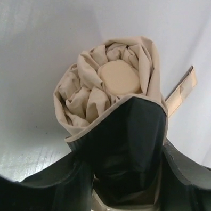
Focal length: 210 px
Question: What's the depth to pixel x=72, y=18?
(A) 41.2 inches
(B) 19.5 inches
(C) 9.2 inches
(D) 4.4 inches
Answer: (D)

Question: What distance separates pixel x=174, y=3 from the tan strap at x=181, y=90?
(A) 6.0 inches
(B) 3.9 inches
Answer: (B)

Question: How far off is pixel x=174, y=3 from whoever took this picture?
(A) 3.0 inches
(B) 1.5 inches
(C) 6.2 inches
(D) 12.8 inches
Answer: (C)

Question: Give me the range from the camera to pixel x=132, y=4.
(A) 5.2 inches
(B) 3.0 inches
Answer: (A)

